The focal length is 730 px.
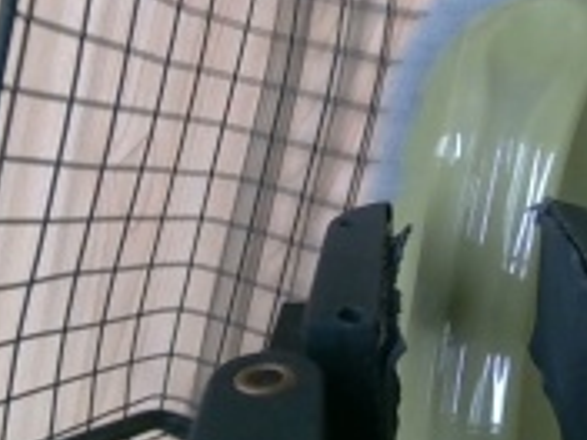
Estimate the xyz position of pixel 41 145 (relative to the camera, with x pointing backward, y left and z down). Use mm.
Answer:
(-246, 80, -24)

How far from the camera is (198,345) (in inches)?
8.49

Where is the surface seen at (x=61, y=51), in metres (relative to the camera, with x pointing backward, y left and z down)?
(-0.242, 0.072, -0.053)

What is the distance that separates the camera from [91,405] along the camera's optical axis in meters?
0.236

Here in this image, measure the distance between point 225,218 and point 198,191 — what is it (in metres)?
0.012

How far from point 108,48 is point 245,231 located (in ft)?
0.245

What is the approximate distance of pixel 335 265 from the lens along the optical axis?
0.289 ft

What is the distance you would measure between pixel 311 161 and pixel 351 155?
0.012 meters

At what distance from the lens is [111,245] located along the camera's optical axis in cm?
23.1

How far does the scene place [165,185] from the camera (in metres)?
0.219

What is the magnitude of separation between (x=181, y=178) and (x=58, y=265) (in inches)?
2.22

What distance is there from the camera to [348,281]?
0.275 feet

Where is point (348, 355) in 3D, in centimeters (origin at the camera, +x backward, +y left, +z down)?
(-7.5, -0.6, 1.4)

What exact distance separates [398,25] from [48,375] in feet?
0.525

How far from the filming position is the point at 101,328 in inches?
8.75

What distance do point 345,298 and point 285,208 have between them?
119 mm

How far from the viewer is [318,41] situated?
0.632ft

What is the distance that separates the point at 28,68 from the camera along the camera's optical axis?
0.818 ft
